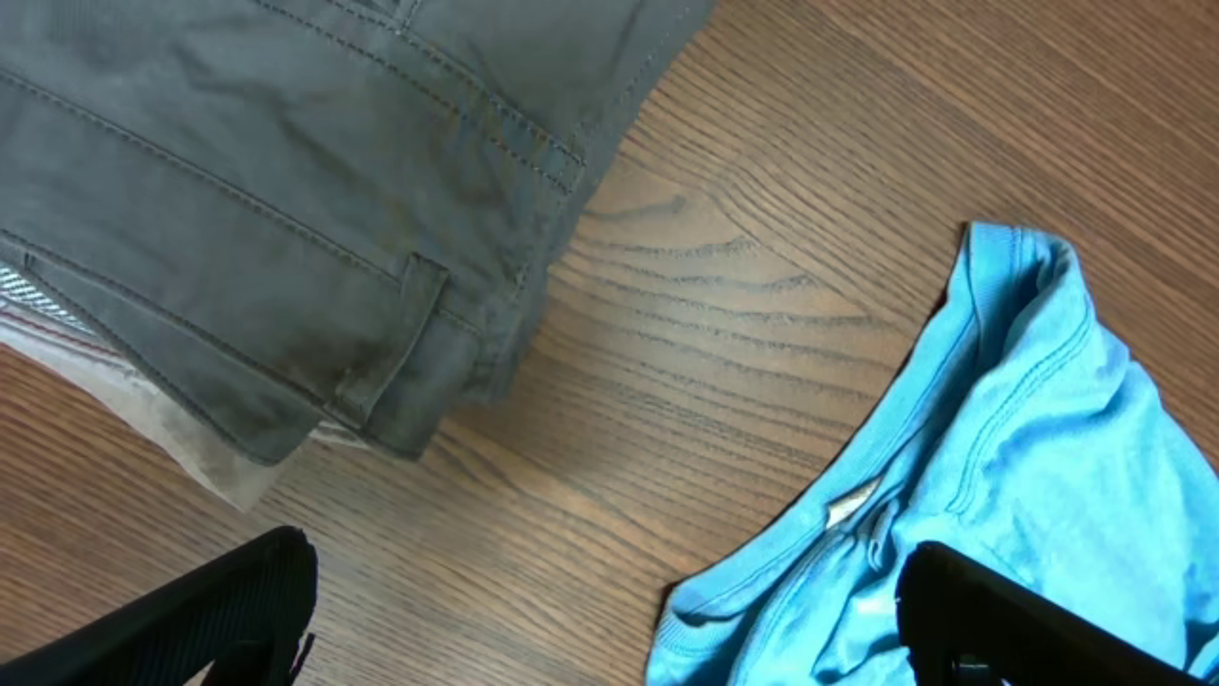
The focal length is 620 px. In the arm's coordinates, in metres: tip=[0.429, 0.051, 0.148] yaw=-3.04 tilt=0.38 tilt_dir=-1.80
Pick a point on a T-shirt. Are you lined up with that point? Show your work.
T-shirt: at (1021, 458)
Spot straight below the gripper: (559, 389)
Offset right in the picture ~ 0.192 m
Offset up in the picture ~ -0.028 m
Picture right, in the arm's axes = (cos(yaw), sin(yaw)) = (cos(-3.04), sin(-3.04)) = (-0.995, -0.101)
Picture up, in the arm's axes = (-sin(yaw), cos(yaw)) = (0.101, -0.995)
Move = offset right * picture right + offset up * picture up = 0.192 * (-0.995, -0.101) + (-0.028) * (0.101, -0.995) = (-0.194, 0.008) m
New position = tip + move = (0.429, 0.051) + (-0.194, 0.008) = (0.235, 0.059) m
Distance to move = sqrt((-0.194)**2 + 0.008**2) = 0.194 m
Lined up (within 0.02 m)? 0.194 >= 0.02, so no
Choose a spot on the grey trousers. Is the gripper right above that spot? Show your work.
Grey trousers: at (301, 170)
Spot straight below the gripper: (559, 389)
Offset right in the picture ~ -0.068 m
Offset up in the picture ~ 0.070 m
Picture right, in the arm's axes = (cos(yaw), sin(yaw)) = (cos(-3.04), sin(-3.04)) = (-0.995, -0.101)
Picture up, in the arm's axes = (-sin(yaw), cos(yaw)) = (0.101, -0.995)
Move = offset right * picture right + offset up * picture up = -0.068 * (-0.995, -0.101) + 0.070 * (0.101, -0.995) = (0.075, -0.063) m
New position = tip + move = (0.429, 0.051) + (0.075, -0.063) = (0.504, -0.012) m
Distance to move = sqrt(0.075**2 + (-0.063)**2) = 0.098 m
Lined up (within 0.02 m)? 0.098 >= 0.02, so no
